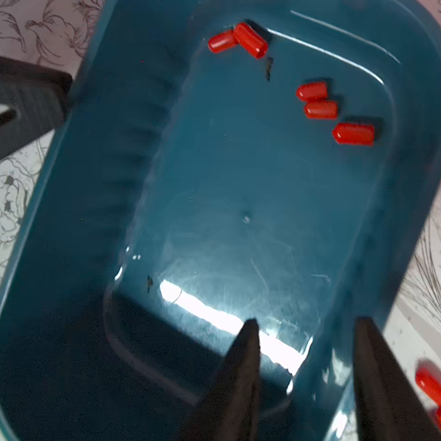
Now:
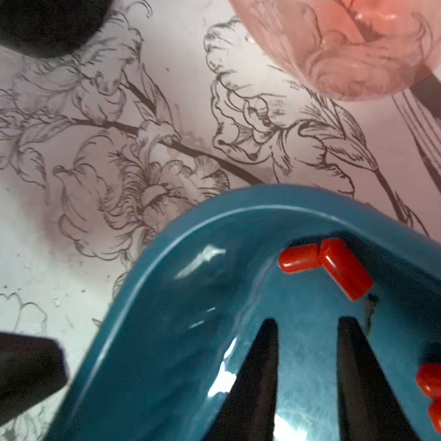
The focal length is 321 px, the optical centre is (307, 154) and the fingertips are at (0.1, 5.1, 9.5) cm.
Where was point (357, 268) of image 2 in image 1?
[258, 39]
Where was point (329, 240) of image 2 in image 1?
[239, 26]
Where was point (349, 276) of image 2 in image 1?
[253, 44]
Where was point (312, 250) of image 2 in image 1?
[229, 34]
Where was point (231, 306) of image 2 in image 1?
[178, 78]
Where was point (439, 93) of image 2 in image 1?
out of view
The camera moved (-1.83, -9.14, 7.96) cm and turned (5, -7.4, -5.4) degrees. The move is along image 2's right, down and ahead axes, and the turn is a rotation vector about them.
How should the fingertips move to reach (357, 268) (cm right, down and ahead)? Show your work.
Same point in image 1: (258, 39)
Lens distortion: small, but non-square pixels can throw off triangulation
Estimated depth ≈ 12.2 cm
Right of the camera ≈ 1.9 cm
Down from the camera ≈ 4.1 cm
Offset = (right, down, depth) - fingertips = (1.9, 4.1, 12.2) - (0.1, 5.1, 9.5) = (1.8, -1.0, 2.7) cm
Between the fingers? no
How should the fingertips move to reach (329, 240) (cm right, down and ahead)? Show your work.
Same point in image 1: (239, 26)
Lens distortion: small, but non-square pixels can throw off triangulation
Estimated depth ≈ 12.5 cm
Right of the camera ≈ 0.8 cm
Down from the camera ≈ 3.1 cm
Offset = (right, down, depth) - fingertips = (0.8, 3.1, 12.5) - (0.1, 5.1, 9.5) = (0.7, -2.0, 3.0) cm
Between the fingers? no
